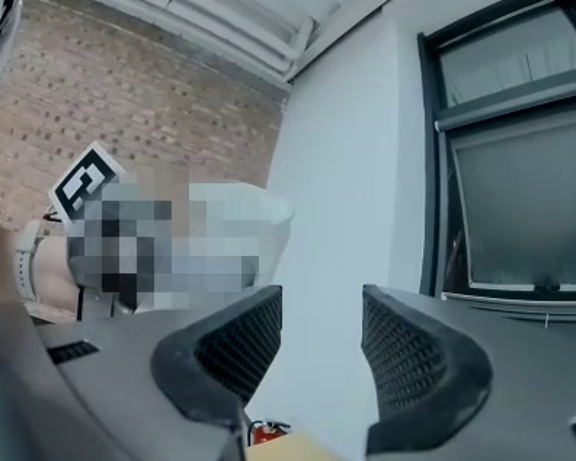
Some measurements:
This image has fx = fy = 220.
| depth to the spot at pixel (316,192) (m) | 1.101 |
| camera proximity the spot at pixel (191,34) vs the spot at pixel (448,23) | spot at pixel (448,23) |
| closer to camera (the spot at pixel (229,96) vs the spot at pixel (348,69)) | spot at pixel (348,69) |
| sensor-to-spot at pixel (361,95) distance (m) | 0.899 |
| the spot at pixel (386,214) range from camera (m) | 0.714 |
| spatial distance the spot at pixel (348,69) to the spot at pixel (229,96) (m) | 0.933 |
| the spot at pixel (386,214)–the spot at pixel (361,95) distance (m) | 0.639 |
